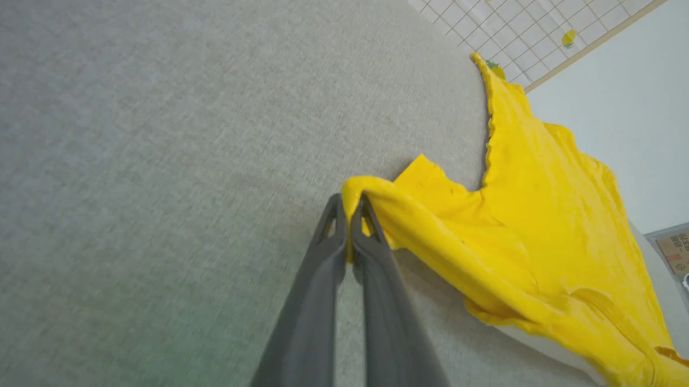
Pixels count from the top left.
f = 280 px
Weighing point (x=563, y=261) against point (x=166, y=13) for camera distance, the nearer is point (x=166, y=13).
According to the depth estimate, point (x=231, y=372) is one hundred two millimetres from the camera.
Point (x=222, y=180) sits one hundred twenty millimetres from the camera.
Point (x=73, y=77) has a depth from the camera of one hundred three millimetres.
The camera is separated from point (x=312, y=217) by one hundred thirty-five millimetres.
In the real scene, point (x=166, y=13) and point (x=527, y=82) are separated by nine hundred sixty-two millimetres, point to point.
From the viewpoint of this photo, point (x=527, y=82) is eight hundred ten millimetres away.
